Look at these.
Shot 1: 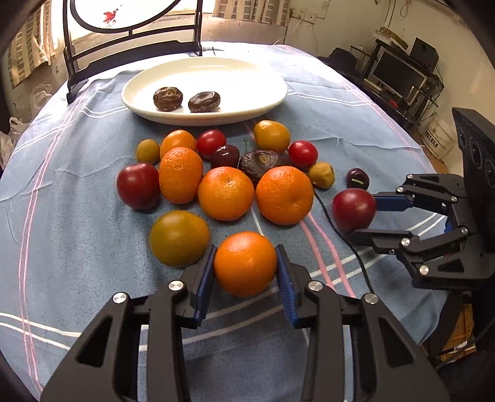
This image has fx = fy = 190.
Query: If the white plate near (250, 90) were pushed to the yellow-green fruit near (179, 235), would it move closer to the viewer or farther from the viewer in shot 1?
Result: closer
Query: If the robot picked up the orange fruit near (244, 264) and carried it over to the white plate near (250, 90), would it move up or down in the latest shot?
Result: up
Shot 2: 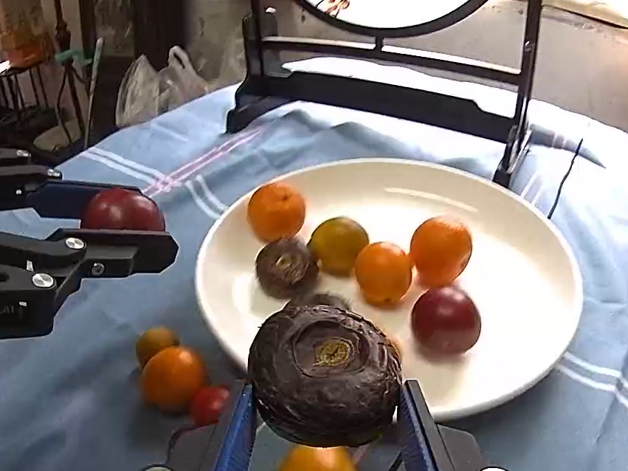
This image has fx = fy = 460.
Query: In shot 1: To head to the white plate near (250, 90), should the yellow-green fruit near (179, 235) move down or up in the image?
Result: up
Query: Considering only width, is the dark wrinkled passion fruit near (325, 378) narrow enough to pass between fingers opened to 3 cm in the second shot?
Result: no
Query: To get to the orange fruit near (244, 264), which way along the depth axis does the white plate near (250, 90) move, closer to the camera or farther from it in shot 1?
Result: closer
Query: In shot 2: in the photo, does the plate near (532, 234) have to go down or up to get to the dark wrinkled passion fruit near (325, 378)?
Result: down
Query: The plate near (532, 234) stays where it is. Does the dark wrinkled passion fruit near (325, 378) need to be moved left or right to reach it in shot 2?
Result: right
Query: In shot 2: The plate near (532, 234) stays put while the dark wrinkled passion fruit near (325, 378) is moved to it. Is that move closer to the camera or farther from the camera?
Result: farther
